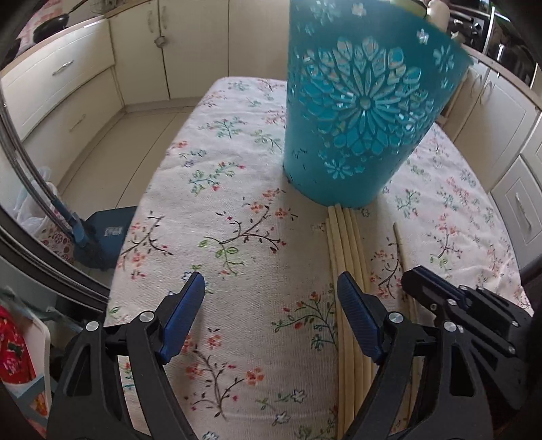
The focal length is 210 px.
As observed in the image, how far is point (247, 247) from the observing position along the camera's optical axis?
0.14 metres

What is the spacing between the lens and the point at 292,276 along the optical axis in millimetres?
135

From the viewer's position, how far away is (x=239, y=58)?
79.8 centimetres

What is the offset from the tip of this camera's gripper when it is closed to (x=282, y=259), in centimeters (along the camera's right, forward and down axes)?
(0.9, 1.1, -0.7)

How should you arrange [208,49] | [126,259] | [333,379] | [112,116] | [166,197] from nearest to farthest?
[333,379] < [126,259] < [166,197] < [208,49] < [112,116]

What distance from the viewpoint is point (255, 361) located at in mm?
102

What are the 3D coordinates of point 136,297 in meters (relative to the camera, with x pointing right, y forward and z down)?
(-0.089, 0.112, 0.052)

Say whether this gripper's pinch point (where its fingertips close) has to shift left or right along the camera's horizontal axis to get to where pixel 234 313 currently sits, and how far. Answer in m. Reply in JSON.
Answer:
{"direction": "left", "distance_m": 0.021}

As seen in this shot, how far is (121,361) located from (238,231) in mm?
128

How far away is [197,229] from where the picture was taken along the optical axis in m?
0.15

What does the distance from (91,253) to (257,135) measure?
1.833 feet

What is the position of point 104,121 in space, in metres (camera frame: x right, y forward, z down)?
(-0.990, 0.854, -0.595)

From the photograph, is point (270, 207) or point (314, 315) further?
point (270, 207)

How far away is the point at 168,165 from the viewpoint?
0.594ft

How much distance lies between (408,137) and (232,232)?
137 mm

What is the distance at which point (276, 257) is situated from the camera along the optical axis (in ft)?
0.47

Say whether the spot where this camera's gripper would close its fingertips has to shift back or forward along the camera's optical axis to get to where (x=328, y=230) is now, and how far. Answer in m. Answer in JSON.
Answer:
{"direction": "forward", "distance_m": 0.027}

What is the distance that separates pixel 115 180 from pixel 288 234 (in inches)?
36.08

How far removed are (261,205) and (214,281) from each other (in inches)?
2.75

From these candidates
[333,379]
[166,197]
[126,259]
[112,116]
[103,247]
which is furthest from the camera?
[112,116]

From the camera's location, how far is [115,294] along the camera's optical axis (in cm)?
11.0

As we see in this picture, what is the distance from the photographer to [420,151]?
0.809 ft

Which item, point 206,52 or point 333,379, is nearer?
point 333,379

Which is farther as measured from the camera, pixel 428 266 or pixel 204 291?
pixel 428 266

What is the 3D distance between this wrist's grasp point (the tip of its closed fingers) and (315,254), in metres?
0.04

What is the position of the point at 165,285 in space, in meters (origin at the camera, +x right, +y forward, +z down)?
(-0.069, 0.121, 0.043)

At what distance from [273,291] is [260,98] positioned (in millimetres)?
263
